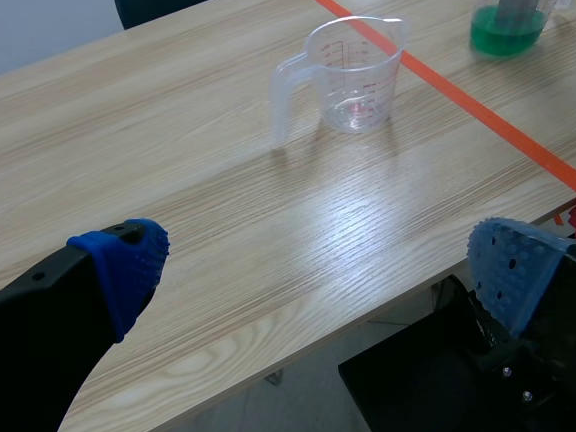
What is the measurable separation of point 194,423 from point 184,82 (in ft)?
2.657

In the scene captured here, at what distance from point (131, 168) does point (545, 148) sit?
415mm

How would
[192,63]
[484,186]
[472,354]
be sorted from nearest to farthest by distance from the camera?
[484,186] → [472,354] → [192,63]

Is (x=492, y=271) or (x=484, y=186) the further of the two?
(x=484, y=186)

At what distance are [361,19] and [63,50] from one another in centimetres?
74.7

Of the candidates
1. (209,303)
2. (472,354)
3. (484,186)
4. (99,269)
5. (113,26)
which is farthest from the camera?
(113,26)

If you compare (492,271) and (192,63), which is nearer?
(492,271)

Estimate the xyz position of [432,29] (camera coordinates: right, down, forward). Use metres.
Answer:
(0.188, -0.243, 0.511)

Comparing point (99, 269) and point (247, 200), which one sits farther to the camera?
point (247, 200)

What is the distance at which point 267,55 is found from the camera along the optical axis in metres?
0.526

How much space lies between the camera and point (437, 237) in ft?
1.062

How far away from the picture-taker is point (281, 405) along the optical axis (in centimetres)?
94.1

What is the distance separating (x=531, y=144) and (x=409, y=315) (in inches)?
29.27

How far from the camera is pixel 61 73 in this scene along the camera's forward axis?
572 mm

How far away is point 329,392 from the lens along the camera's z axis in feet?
3.096

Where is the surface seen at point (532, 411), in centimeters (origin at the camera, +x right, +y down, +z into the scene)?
(28.5, 22.8, 45.0)

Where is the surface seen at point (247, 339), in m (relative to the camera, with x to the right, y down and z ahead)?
(-0.030, 0.093, 0.293)

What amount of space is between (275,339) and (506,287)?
21.8cm

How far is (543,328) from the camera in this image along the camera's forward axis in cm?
8.6

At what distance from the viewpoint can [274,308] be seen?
30.5cm

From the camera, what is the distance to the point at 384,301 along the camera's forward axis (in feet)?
0.973

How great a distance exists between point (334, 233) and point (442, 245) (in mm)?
89

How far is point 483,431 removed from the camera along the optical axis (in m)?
0.450
